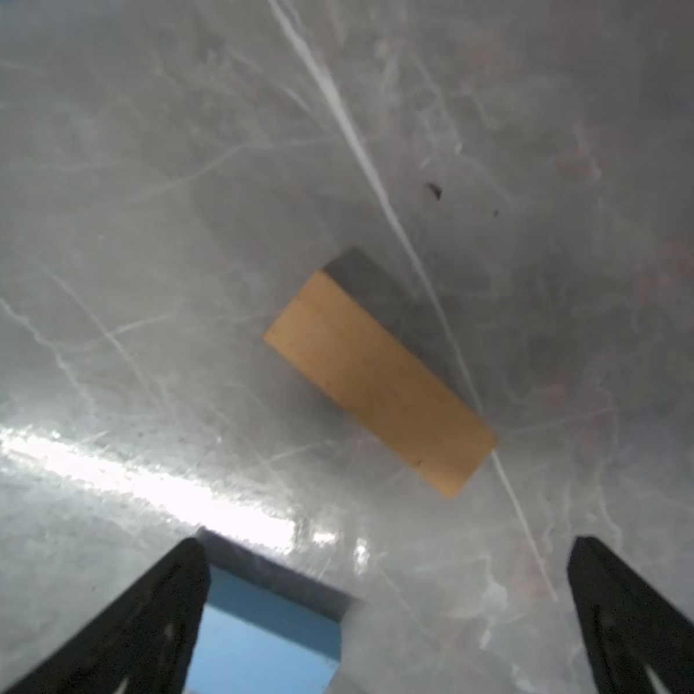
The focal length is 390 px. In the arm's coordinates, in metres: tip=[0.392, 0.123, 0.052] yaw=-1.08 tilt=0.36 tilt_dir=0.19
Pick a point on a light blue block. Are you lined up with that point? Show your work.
Light blue block: pixel (266, 646)
Going straight down, the gripper lands at: (367, 484)
Error right in the image ~ -0.033 m
Error up in the image ~ -0.043 m
Image right, in the arm's axes = (cos(yaw), sin(yaw)) = (cos(-1.08), sin(-1.08)) = (0.471, -0.882)
Image up, in the arm's axes = (-sin(yaw), cos(yaw)) = (0.882, 0.471)
Move = error right * image right + error up * image up = -0.033 * (0.471, -0.882) + (-0.043) * (0.882, 0.471) = (-0.053, 0.009) m
New position = tip + move = (0.392, 0.123) + (-0.053, 0.009) = (0.339, 0.132) m
Distance to move = sqrt((-0.053)**2 + 0.009**2) = 0.054 m
Lined up (within 0.02 m)? 0.054 >= 0.02, so no
